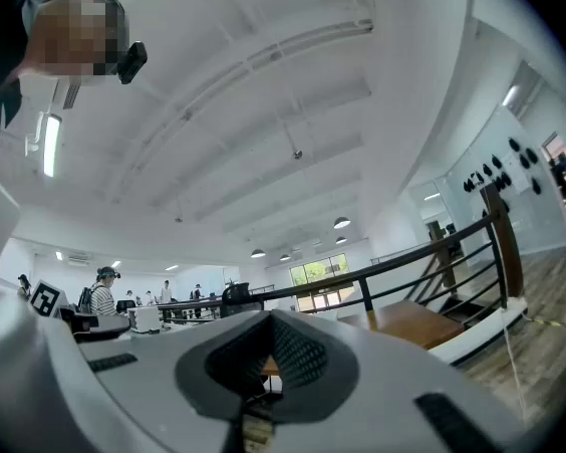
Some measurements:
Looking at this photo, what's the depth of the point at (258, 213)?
5.17 metres.
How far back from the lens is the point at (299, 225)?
6.23 metres.
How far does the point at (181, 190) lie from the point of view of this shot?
3.16 metres.
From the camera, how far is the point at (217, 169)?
2.93 metres.
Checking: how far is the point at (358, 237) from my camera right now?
6.31 metres.
